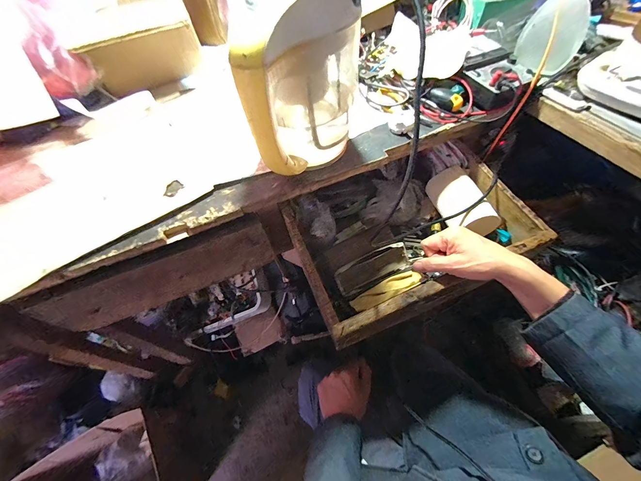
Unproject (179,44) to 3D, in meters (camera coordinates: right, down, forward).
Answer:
(-0.295, -0.409, 0.585)

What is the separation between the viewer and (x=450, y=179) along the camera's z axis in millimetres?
555

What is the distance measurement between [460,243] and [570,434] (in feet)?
2.810

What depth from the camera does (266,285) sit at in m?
0.894

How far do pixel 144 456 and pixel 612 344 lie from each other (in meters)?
1.122

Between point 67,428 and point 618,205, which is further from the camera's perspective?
point 67,428

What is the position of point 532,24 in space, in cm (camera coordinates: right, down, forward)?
(36.2, -37.0, 47.9)

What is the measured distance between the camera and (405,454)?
0.465 meters

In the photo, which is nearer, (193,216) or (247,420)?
(193,216)

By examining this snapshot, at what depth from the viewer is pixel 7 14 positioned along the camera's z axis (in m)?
0.462

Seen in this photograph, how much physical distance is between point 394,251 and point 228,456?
0.893 metres

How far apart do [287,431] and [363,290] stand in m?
0.736

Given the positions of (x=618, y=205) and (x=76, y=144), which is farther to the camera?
(x=618, y=205)

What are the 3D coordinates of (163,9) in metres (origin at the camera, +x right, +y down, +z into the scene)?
(-0.300, -0.441, 0.534)

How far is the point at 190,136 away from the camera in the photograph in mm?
516

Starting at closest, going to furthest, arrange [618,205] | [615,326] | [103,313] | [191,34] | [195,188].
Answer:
[615,326] → [195,188] → [103,313] → [191,34] → [618,205]

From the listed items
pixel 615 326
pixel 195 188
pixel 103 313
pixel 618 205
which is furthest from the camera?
pixel 618 205

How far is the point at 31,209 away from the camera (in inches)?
17.85

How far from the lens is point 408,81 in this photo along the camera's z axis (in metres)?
0.504

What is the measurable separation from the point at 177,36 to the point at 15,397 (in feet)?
3.818

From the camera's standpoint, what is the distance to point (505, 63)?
0.499 metres

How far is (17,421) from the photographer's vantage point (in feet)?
2.866

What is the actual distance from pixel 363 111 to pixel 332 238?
0.798ft
